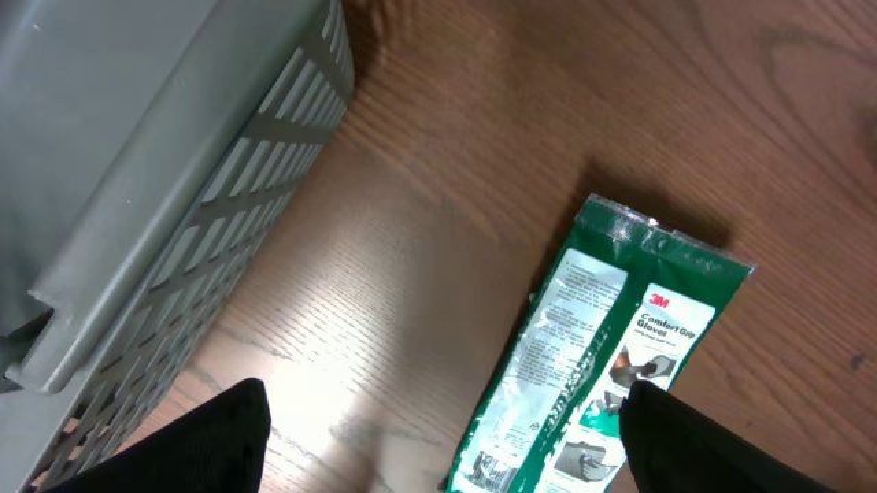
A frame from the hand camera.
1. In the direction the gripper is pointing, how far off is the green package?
Roughly 22.4 centimeters.
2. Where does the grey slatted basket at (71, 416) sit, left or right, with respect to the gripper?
The grey slatted basket? left.
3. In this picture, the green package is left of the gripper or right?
Going by the photo, right.
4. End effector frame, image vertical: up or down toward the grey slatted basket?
That's a move down.
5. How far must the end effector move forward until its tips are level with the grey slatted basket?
Roughly 5.7 centimeters ahead of the tips.
